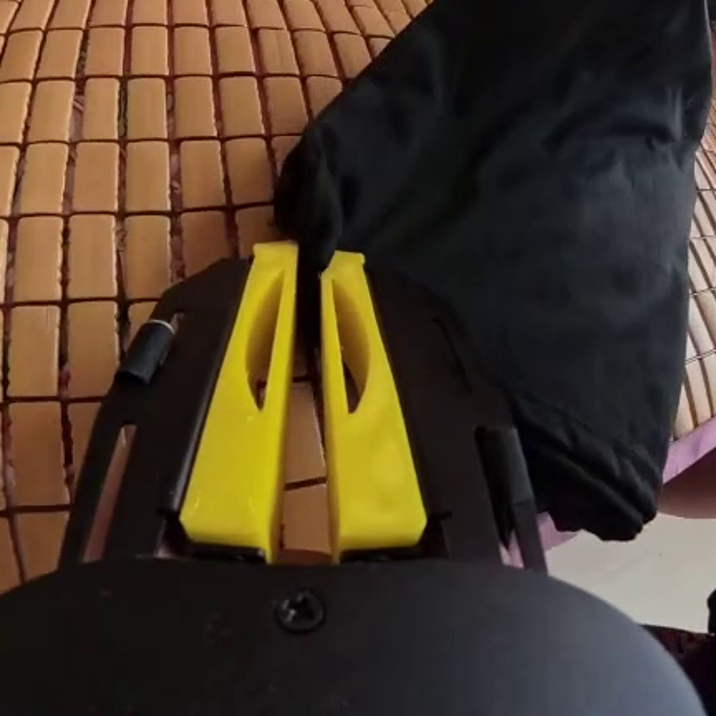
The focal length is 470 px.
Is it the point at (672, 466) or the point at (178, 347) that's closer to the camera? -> point at (178, 347)
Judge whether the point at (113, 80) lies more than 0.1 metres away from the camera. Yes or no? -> Yes.
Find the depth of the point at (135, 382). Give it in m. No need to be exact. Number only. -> 0.08
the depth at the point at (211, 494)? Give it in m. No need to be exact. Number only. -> 0.07
